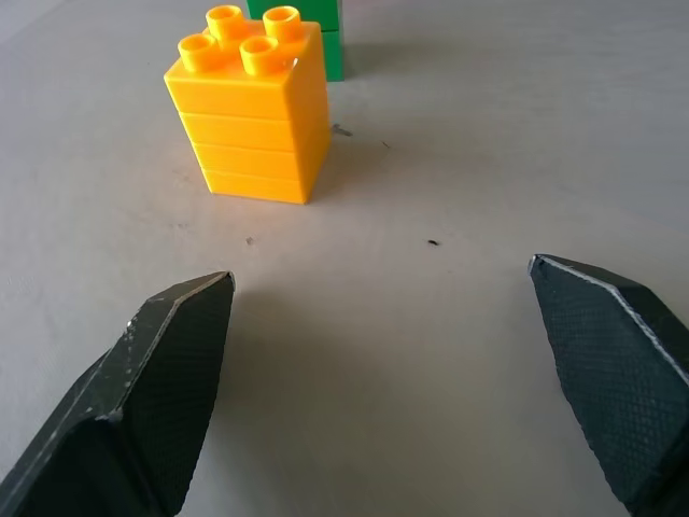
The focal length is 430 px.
Question: What distance separates the spot at pixel (395, 292) from the camera in cm?
Answer: 10.6 cm

Question: Can you tell how far the spot at pixel (85, 211) is from the camera in cm?
Answer: 13.1 cm

Question: Camera-to-spot at pixel (139, 270) range in cm?
Answer: 11.5 cm

Question: Check whether the distance from the camera to the spot at pixel (6, 157) exceeds 40 cm.
Answer: No

